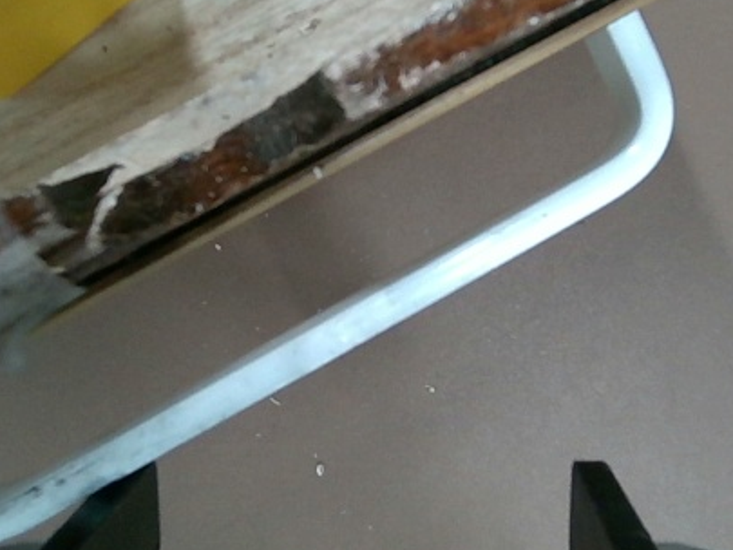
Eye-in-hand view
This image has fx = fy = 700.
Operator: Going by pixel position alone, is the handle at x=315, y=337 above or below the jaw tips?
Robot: Above.
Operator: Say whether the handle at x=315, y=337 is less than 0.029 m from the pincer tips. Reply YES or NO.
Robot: NO.
